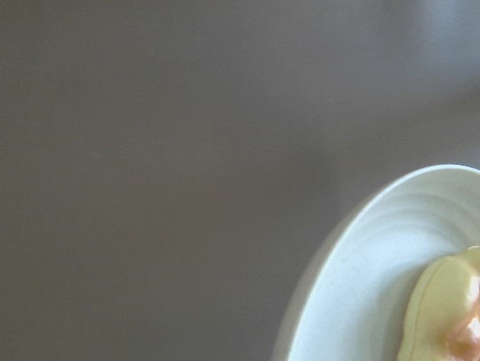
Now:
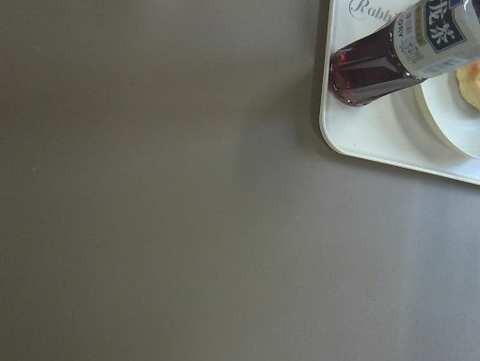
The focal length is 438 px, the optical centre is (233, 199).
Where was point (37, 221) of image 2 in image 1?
hidden
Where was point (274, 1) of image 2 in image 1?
out of view
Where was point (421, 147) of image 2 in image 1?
out of view
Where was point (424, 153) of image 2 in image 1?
out of view
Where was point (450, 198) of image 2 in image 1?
out of view
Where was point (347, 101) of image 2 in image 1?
out of view
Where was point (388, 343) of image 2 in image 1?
out of view
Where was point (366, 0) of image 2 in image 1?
out of view
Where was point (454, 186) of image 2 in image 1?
out of view
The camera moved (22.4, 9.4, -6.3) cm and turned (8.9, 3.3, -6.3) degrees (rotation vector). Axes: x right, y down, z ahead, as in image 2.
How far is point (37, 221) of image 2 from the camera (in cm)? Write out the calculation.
Same point in image 1: hidden, so can't triangulate
Depth ≈ 35.9 cm
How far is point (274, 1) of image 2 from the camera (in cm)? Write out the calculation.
Same point in image 1: out of view, so can't triangulate
Depth ≈ 45.7 cm
